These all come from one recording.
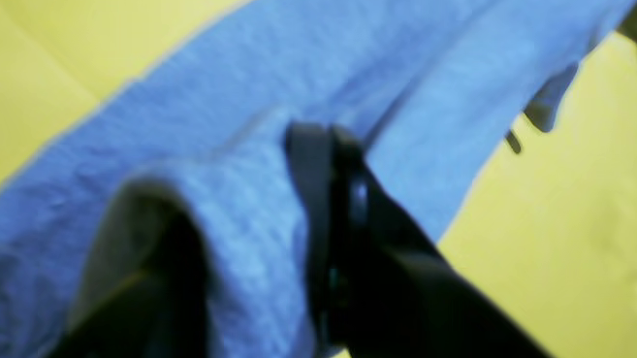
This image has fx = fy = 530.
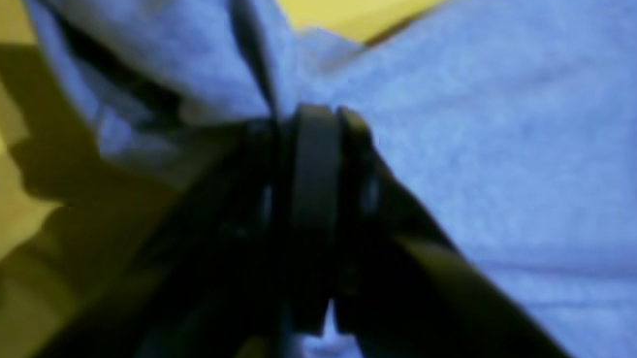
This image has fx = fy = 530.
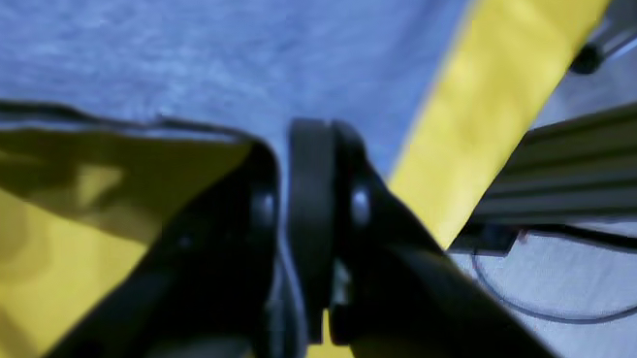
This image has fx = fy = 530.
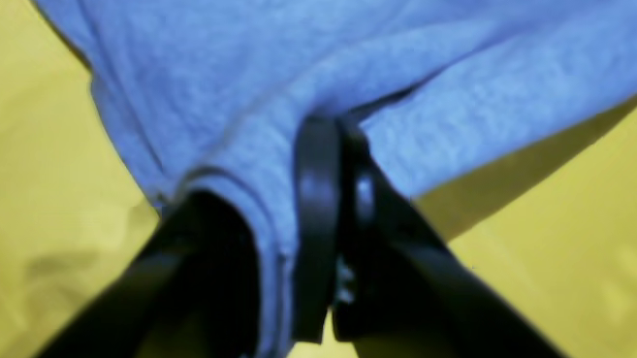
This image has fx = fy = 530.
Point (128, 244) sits 26.7 centimetres from the camera.
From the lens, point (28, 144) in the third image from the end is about 15.6 centimetres away.
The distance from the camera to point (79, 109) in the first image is 33.6 centimetres.
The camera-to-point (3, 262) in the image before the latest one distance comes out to 19.8 centimetres.
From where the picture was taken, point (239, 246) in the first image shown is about 9.0 centimetres away.
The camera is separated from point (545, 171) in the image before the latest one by 39.2 centimetres.
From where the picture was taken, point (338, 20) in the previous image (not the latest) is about 23.0 centimetres away.
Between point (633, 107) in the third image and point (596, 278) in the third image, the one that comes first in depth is point (633, 107) in the third image.
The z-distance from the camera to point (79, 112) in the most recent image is 28.5 centimetres.
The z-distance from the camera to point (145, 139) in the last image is 28.1 centimetres.
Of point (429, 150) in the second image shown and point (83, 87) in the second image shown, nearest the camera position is point (83, 87) in the second image shown.
